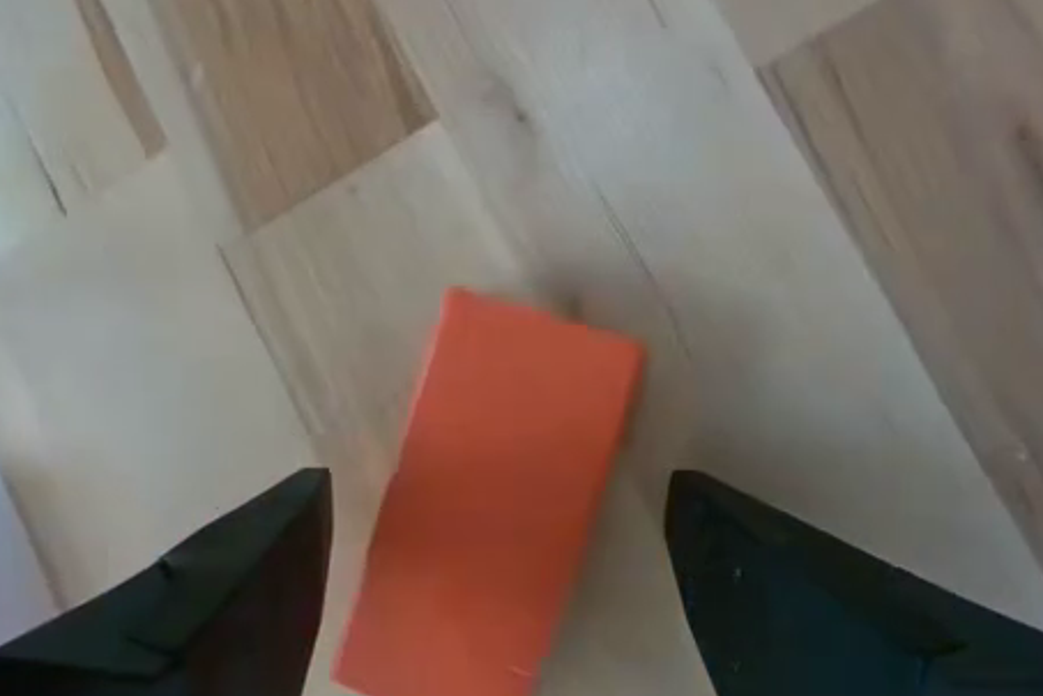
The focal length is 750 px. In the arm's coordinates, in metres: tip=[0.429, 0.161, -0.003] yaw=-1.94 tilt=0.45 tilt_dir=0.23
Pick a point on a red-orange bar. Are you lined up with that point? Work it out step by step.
Red-orange bar: pixel (493, 522)
Going straight down, the gripper lands at: (514, 508)
Offset right in the picture ≈ -0.002 m
Offset up in the picture ≈ -0.001 m
Picture right, in the arm's axes = (cos(yaw), sin(yaw)) = (cos(-1.94), sin(-1.94)) = (-0.361, -0.933)
Picture up, in the arm's axes = (-sin(yaw), cos(yaw)) = (0.933, -0.361)
Move = offset right × picture right + offset up × picture up = -0.002 × (-0.361, -0.933) + (-0.001) × (0.933, -0.361) = (0.000, 0.002) m
Target = tip + move = (0.429, 0.161) + (0.000, 0.002) = (0.429, 0.163) m
Length of the move = √(0.000² + 0.002²) = 0.002 m
Lined up (within 0.02 m)? 0.002 < 0.02, so yes
